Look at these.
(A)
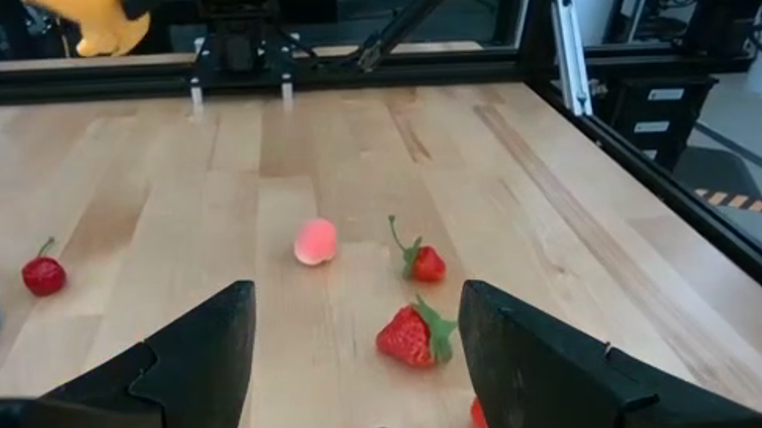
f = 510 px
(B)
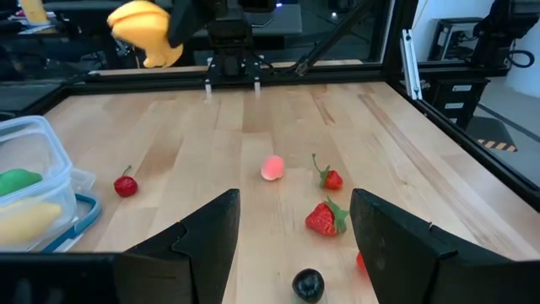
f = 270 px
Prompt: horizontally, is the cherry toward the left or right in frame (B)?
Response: left

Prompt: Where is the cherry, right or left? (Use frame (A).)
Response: left

